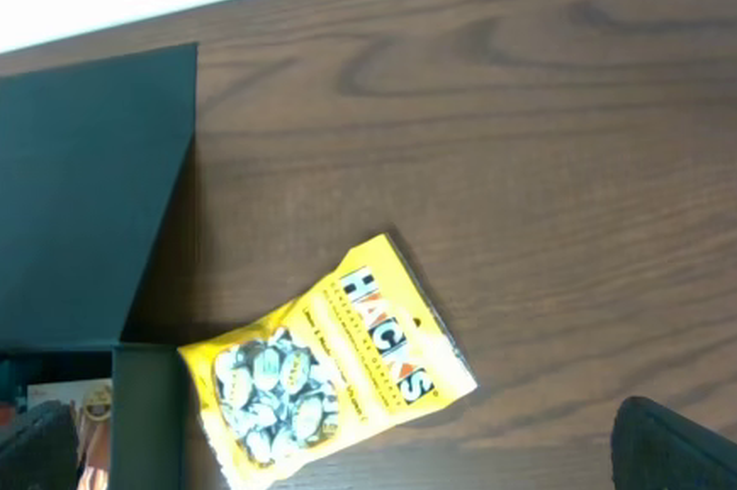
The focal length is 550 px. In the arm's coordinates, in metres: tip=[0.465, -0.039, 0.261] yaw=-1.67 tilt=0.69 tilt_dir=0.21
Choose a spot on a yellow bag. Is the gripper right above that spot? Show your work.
Yellow bag: pixel (343, 367)
Spot straight below the gripper: (440, 388)
Error right in the image: about -0.058 m
Error up in the image: about 0.013 m
Image right, in the arm's axes = (cos(yaw), sin(yaw)) = (cos(-1.67), sin(-1.67)) = (-0.099, -0.995)
Image up, in the arm's axes = (-sin(yaw), cos(yaw)) = (0.995, -0.099)
Move = error right * image right + error up * image up = -0.058 * (-0.099, -0.995) + 0.013 * (0.995, -0.099) = (0.019, 0.056) m
Goal = tip + move = (0.465, -0.039) + (0.019, 0.056) = (0.484, 0.017) m
Length of the move = sqrt(0.019^2 + 0.056^2) = 0.059 m
Lined up (within 0.02 m)? 0.059 >= 0.02, so no
